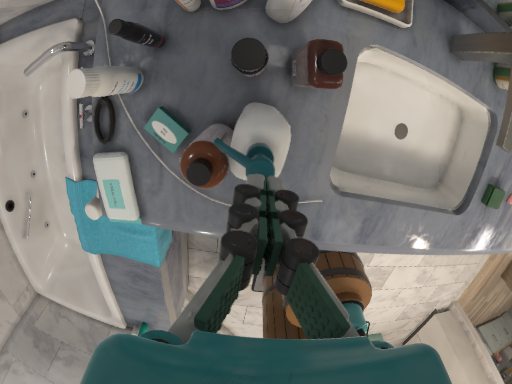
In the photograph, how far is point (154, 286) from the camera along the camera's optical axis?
39.32 inches

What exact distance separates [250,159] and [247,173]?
1.3 cm

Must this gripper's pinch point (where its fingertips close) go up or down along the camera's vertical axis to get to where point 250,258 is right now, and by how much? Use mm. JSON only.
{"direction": "down", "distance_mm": 20}

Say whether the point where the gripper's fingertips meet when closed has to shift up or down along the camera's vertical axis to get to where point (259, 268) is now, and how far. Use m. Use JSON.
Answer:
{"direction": "down", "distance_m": 0.029}

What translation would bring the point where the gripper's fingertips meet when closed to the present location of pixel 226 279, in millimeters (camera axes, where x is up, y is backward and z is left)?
(-23, 77, 14)

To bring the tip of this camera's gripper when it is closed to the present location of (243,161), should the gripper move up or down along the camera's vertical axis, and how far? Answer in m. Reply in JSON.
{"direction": "up", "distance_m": 0.032}

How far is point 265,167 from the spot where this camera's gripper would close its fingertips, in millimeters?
61

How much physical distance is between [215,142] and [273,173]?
59mm

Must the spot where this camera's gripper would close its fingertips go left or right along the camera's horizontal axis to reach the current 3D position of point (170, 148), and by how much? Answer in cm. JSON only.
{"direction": "left", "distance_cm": 16.2}

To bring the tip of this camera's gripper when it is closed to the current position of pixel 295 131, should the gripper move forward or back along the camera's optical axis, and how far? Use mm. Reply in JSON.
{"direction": "forward", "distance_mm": 265}

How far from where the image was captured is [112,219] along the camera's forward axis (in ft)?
1.59

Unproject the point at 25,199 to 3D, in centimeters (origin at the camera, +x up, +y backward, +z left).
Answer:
(-4.9, -98.7, 149.2)

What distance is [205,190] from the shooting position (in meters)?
0.47

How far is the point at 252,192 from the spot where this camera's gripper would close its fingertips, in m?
0.02

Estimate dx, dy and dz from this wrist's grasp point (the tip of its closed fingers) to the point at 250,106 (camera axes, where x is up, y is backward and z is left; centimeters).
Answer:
(12.6, -16.5, 1.3)

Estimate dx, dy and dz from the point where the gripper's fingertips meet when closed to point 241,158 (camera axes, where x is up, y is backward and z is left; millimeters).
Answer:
(35, -53, 17)

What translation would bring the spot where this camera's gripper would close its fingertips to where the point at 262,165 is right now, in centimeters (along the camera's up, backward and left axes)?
(2.9, -5.4, -0.1)

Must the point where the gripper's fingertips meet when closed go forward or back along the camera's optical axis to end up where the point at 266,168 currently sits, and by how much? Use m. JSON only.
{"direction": "forward", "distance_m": 0.055}

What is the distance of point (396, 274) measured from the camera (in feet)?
5.87
